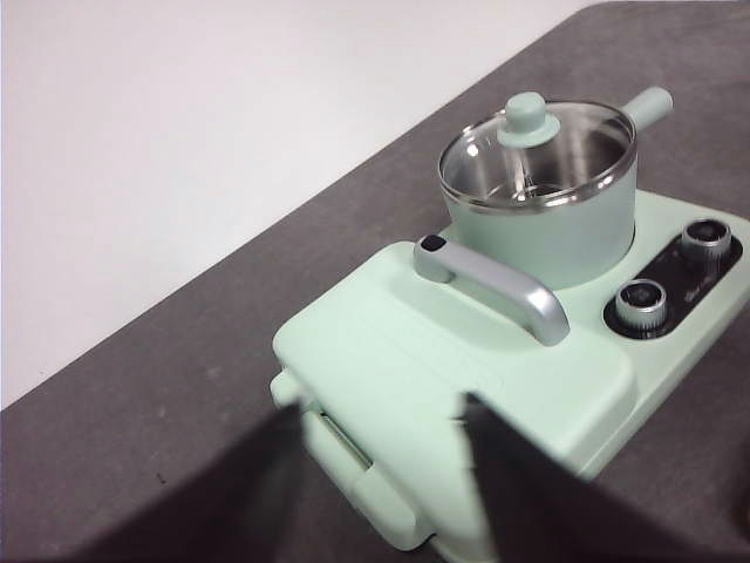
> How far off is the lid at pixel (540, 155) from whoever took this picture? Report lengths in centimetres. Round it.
Looks like 45 cm.
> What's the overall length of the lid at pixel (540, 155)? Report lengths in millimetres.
Roughly 160 mm.
